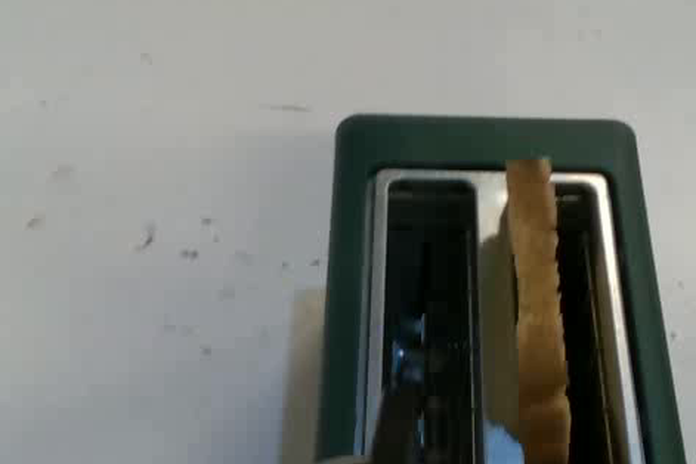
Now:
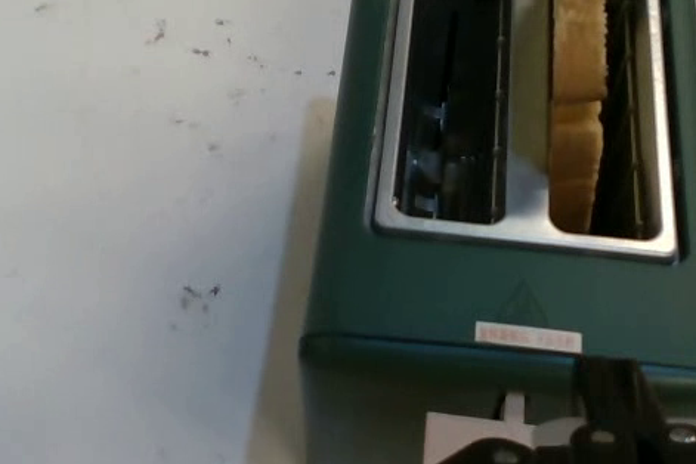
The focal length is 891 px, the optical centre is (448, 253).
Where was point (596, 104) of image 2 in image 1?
[560, 386]
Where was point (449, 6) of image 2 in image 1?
[421, 237]
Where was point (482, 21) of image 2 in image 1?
[453, 247]
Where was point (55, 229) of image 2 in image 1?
[58, 452]
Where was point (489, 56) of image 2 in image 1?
[463, 272]
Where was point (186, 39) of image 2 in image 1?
[175, 240]
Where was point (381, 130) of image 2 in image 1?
[363, 407]
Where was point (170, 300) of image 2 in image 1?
out of view
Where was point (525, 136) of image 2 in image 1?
[498, 401]
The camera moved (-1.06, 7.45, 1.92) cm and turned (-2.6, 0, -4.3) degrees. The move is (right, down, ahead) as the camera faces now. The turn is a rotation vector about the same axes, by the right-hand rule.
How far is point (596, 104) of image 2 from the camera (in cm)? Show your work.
In image 1: (560, 386)
Lens distortion: small
Without the rotation = (560, 386) rotated by (2.6, 0, 4.3) degrees = (551, 353)
Parallax in y = 353 - 104 = 249 px
Pixels from centre = 353 - 253 = 100 px
Depth = (focal length · move down - pixels from centre · move ahead) / parallax = (891 · 7.45 - 100 · 1.92) / 249 = (6637.95 - 192) / 249 = 6445.95 / 249 = 25.9 cm
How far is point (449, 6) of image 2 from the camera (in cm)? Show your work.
In image 1: (421, 237)
Lens distortion: small
Without the rotation = (421, 237) rotated by (2.6, 0, 4.3) degrees = (424, 195)
Parallax in y = 195 - 6 = 189 px
Pixels from centre = 195 - 253 = -58 px
Depth = (focal length · move down - pixels from centre · move ahead) / parallax = (891 · 7.45 - (-58) · 1.92) / 189 = (6637.95 - (-111.36)) / 189 = 6749.31 / 189 = 35.7 cm
